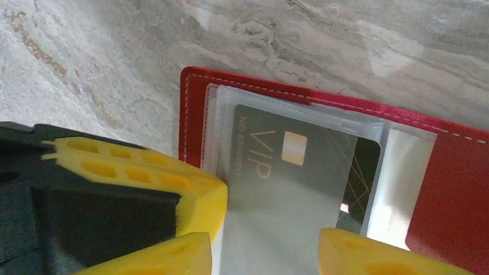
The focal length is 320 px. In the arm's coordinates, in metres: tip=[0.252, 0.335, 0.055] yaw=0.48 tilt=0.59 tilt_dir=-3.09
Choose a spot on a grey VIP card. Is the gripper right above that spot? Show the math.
Grey VIP card: pixel (290, 164)
Spot straight below the gripper: (304, 206)
Gap right in the picture: about -0.006 m
Gap up in the picture: about 0.015 m
Picture right, in the arm's axes = (cos(yaw), sin(yaw)) = (cos(0.48), sin(0.48)) = (0.887, 0.462)
Picture up, in the arm's axes = (-sin(yaw), cos(yaw)) = (-0.462, 0.887)
Move = gap right * picture right + gap up * picture up = -0.006 * (0.887, 0.462) + 0.015 * (-0.462, 0.887) = (-0.012, 0.011) m
Goal = tip + move = (0.252, 0.335) + (-0.012, 0.011) = (0.240, 0.346) m
Distance to move = sqrt((-0.012)^2 + 0.011^2) = 0.016 m
Lined up (within 0.02 m)? 0.016 < 0.02, so yes
